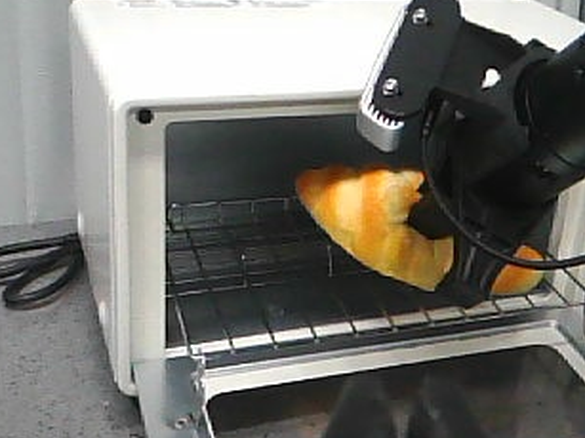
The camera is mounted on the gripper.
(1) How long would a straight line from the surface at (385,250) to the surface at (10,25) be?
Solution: 359 millimeters
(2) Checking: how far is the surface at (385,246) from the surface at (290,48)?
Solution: 132 millimeters
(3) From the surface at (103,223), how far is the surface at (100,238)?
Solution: 31 millimeters
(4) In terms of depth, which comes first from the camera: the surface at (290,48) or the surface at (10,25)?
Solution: The surface at (290,48)
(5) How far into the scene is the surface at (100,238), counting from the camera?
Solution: 568 millimeters
